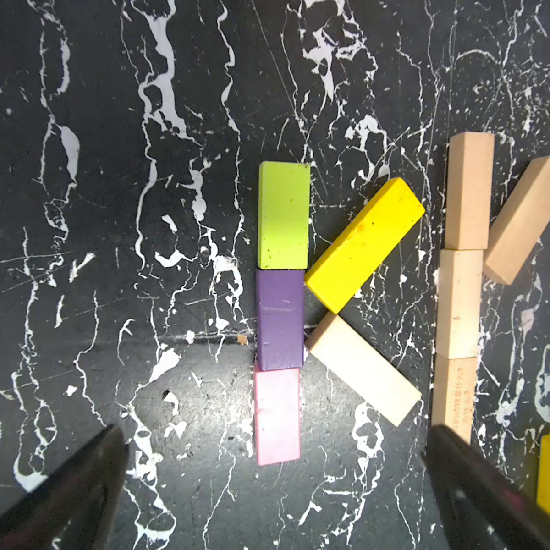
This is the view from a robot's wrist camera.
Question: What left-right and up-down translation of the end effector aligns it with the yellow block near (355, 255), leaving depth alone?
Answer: Right: 0.049 m, up: 0.006 m

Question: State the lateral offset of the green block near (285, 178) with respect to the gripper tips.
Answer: Right: 0.003 m

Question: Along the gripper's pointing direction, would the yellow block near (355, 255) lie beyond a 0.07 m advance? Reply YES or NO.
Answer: YES

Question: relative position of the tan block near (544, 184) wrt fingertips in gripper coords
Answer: Right: 0.194 m, up: 0.039 m, forward: 0.165 m

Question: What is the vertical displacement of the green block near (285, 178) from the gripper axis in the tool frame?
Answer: Up: 0.050 m

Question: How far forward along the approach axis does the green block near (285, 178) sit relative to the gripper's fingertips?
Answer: 0.126 m

